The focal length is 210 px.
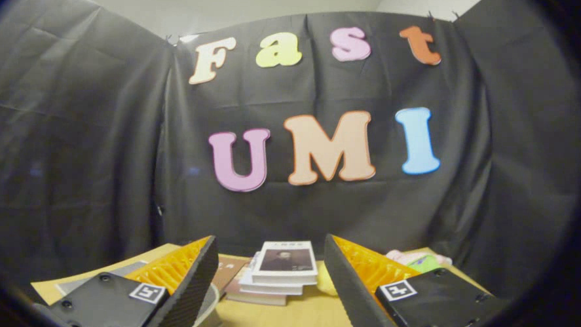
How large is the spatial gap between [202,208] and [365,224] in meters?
0.785

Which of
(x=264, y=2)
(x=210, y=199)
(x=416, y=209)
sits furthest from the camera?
(x=264, y=2)

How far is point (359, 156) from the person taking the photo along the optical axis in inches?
34.53

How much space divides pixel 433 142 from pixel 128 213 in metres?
1.486

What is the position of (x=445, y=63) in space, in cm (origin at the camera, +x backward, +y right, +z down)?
(-78.7, 83.1, -58.5)

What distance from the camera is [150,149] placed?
0.986 m

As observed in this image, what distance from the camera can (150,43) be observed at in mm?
943

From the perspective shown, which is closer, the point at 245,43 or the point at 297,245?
the point at 297,245

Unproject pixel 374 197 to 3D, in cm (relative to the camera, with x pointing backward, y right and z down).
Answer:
(-85.0, 35.7, 16.6)

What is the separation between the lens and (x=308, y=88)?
0.942m

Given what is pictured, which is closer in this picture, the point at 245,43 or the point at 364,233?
the point at 364,233

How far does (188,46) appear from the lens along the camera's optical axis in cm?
113.2

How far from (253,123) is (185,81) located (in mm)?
591

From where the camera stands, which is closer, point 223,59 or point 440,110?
point 440,110

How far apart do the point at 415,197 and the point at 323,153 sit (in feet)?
1.518

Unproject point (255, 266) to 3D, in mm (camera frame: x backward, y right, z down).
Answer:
(-511, -90, 318)

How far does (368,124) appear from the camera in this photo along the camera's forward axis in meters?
0.883

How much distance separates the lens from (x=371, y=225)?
2.761 feet

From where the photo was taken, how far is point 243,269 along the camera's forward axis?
59.9 centimetres

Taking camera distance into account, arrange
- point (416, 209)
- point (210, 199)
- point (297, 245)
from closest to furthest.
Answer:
point (297, 245), point (416, 209), point (210, 199)

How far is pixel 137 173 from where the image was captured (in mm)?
898

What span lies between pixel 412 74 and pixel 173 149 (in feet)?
4.329

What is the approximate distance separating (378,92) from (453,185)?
0.601 m
